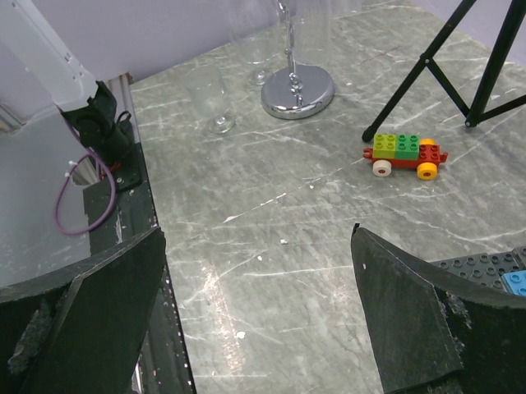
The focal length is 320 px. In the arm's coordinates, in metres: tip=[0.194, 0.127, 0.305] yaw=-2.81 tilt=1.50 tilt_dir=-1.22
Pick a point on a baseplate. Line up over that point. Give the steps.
Baseplate: at (482, 268)
Where the gripper would land: (312, 352)
Error right in the image ~ 0.211 m
Error up in the image ~ 0.082 m
Image right, in the arm's axes = (cos(yaw), sin(yaw)) = (cos(-2.81), sin(-2.81)) = (-0.946, -0.326)
Image up, in the arm's axes = (-sin(yaw), cos(yaw)) = (0.326, -0.946)
Move = error right * image right + error up * image up = 0.211 * (-0.946, -0.326) + 0.082 * (0.326, -0.946) = (-0.173, -0.146) m
Goal = tip + move = (0.194, 0.127) + (-0.173, -0.146) = (0.021, -0.019) m
Distance to move = sqrt((-0.173)**2 + (-0.146)**2) = 0.226 m
Lined up to begin with (within 0.02 m)? 0.226 >= 0.02, so no
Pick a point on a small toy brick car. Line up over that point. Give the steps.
Small toy brick car: at (393, 151)
Where the gripper would land: (312, 352)
Error right in the image ~ 0.140 m
Error up in the image ~ 0.257 m
Image right, in the arm's axes = (cos(yaw), sin(yaw)) = (cos(-2.81), sin(-2.81)) = (-0.946, -0.326)
Image up, in the arm's axes = (-sin(yaw), cos(yaw)) = (0.326, -0.946)
Move = error right * image right + error up * image up = 0.140 * (-0.946, -0.326) + 0.257 * (0.326, -0.946) = (-0.049, -0.289) m
Goal = tip + move = (0.194, 0.127) + (-0.049, -0.289) = (0.145, -0.162) m
Distance to move = sqrt((-0.049)**2 + (-0.289)**2) = 0.293 m
Lined up to begin with (within 0.02 m)? 0.293 >= 0.02, so no
